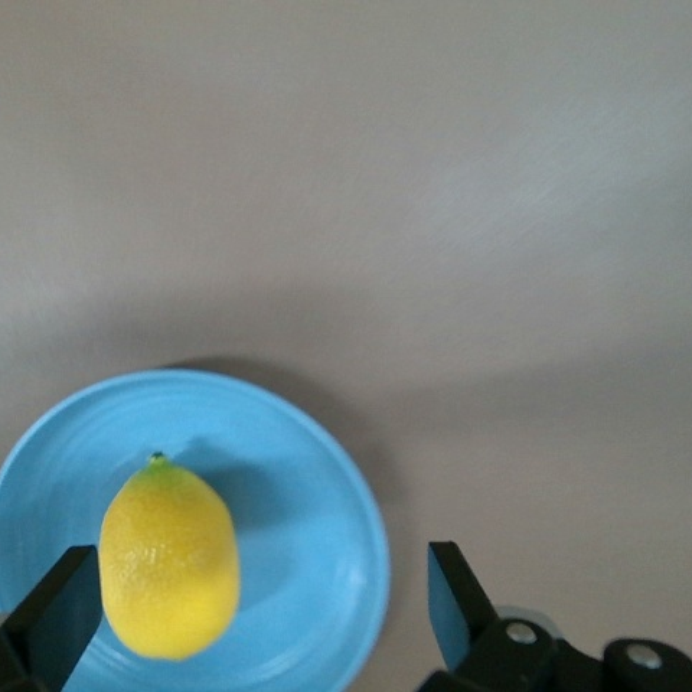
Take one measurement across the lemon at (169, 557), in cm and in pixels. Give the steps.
True size ≈ 8.2 cm
Edge pixels: (169, 460), (169, 659)
Apparent size = 659 - 460 = 199 px
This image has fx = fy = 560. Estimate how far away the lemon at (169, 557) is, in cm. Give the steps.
Depth = focal length · true size / apparent size = 560 · 8.2 / 199 = 23.1 cm
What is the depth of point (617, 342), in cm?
26.4
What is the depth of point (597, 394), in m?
0.268
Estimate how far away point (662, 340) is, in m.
0.262
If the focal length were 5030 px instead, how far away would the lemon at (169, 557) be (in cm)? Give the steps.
Depth = focal length · true size / apparent size = 5030 · 8.2 / 199 = 207.3 cm
